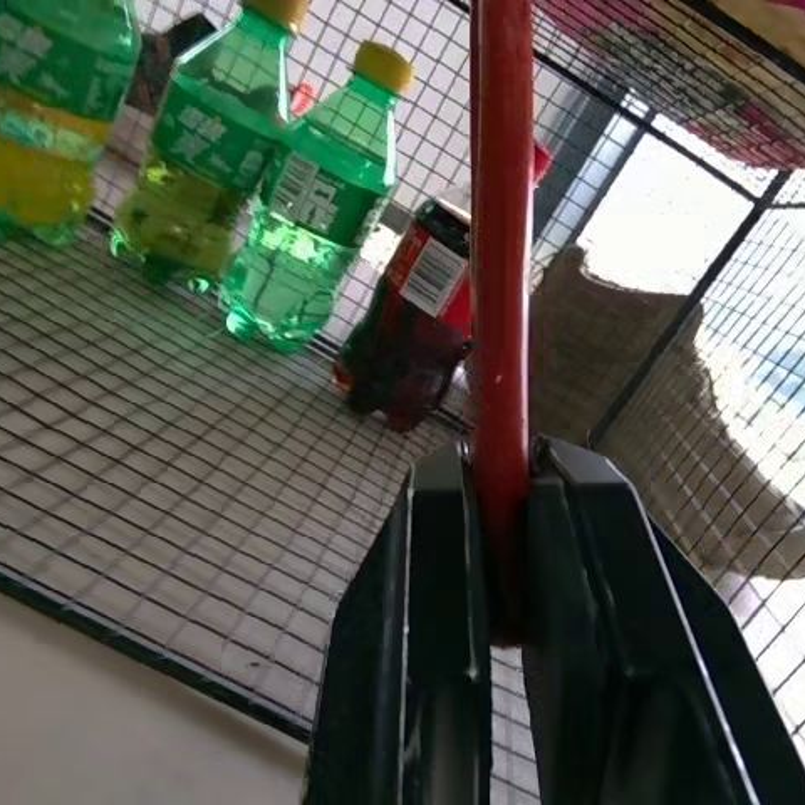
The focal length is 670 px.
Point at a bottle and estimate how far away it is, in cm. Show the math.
Pixel: (329, 180)
Edge pixels: (253, 334), (394, 52)
Span in the image = sqrt((394 - 253)^2 + (334 - 52)^2) = 315 px
Actual span ≈ 14.5 cm
Distance = focal length * actual span / span in the image = 670 * 14.5 / 315 = 30.8 cm
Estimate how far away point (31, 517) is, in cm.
16.3
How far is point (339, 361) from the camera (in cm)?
32.7
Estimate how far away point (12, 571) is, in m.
0.148
